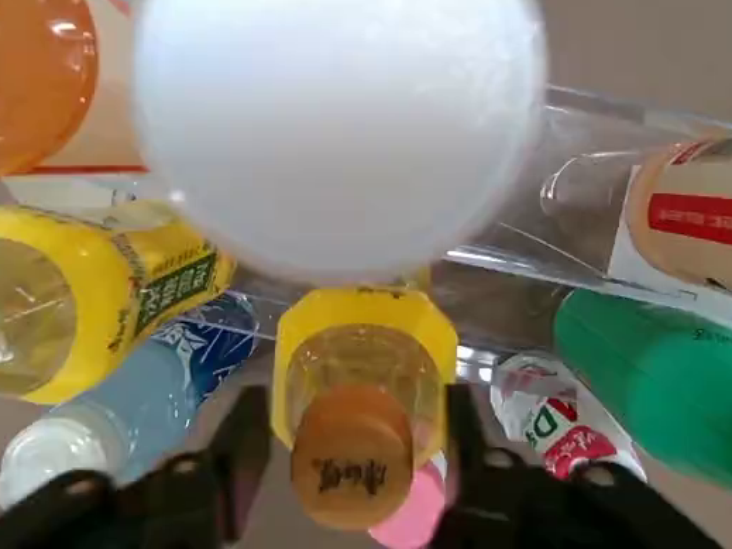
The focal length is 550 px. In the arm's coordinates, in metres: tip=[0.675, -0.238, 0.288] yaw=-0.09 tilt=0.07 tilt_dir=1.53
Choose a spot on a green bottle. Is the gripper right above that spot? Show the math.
Green bottle: at (690, 387)
Spot straight below the gripper: (359, 404)
Offset right in the image ≈ 0.124 m
Offset up in the image ≈ -0.016 m (measured in the arm's xy plane; from this camera angle, the point appears above the landing spot)
Image right, in the arm's axes = (cos(yaw), sin(yaw)) = (cos(-0.09), sin(-0.09)) = (0.996, -0.090)
Image up, in the arm's axes = (-sin(yaw), cos(yaw)) = (0.090, 0.996)
Move = offset right × image right + offset up × image up = 0.124 × (0.996, -0.090) + (-0.016) × (0.090, 0.996) = (0.122, -0.027) m
Goal = tip + move = (0.675, -0.238) + (0.122, -0.027) = (0.797, -0.265) m
Length of the move = √(0.122² + (-0.027)²) = 0.125 m
Lined up (within 0.02 m)? 0.125 ≥ 0.02, so no
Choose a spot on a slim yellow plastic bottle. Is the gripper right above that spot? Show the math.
Slim yellow plastic bottle: at (47, 295)
Spot straight below the gripper: (359, 404)
Offset right in the image ≈ -0.092 m
Offset up in the image ≈ 0.031 m
Image right, in the arm's axes = (cos(yaw), sin(yaw)) = (cos(-0.09), sin(-0.09)) = (0.996, -0.090)
Image up, in the arm's axes = (-sin(yaw), cos(yaw)) = (0.090, 0.996)
Move = offset right × image right + offset up × image up = -0.092 × (0.996, -0.090) + 0.031 × (0.090, 0.996) = (-0.089, 0.039) m
Goal = tip + move = (0.675, -0.238) + (-0.089, 0.039) = (0.586, -0.199) m
Length of the move = √((-0.089)² + 0.039²) = 0.097 m
Lined up (within 0.02 m)? 0.097 ≥ 0.02, so no
